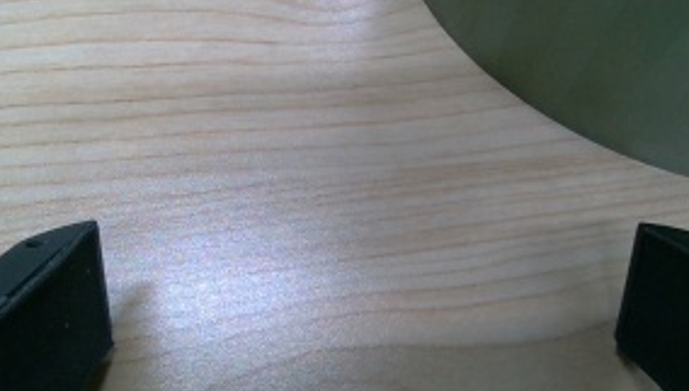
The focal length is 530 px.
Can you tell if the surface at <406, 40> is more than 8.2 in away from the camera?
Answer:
No.
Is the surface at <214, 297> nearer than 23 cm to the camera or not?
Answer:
Yes.
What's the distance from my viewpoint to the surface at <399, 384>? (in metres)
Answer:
0.095 m.
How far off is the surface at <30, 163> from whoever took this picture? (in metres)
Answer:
0.110 m.
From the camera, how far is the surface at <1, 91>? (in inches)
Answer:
4.7 in.
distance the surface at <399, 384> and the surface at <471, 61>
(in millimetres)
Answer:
78 mm.
